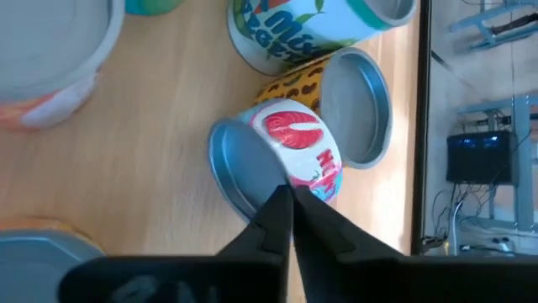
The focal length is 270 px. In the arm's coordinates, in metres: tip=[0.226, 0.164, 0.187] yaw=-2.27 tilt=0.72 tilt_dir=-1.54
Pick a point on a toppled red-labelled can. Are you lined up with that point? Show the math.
Toppled red-labelled can: pixel (282, 160)
Where the gripper would land, going straight down: (227, 190)
Offset right in the image ≈ -0.011 m (as if seen from straight overhead; perspective puts the point's pixel right of the landing spot)
Offset up in the image ≈ 0.014 m
Image right, in the arm's axes = (cos(yaw), sin(yaw)) = (cos(-2.27), sin(-2.27)) = (-0.644, -0.765)
Image up, in the arm's axes = (-sin(yaw), cos(yaw)) = (0.765, -0.644)
Move = offset right × image right + offset up × image up = -0.011 × (-0.644, -0.765) + 0.014 × (0.765, -0.644) = (0.018, -0.001) m
Target = tip + move = (0.226, 0.164) + (0.018, -0.001) = (0.244, 0.163) m
Distance to move = √(0.018² + (-0.001)²) = 0.018 m
Lined up (within 0.02 m)? 0.018 < 0.02, so yes
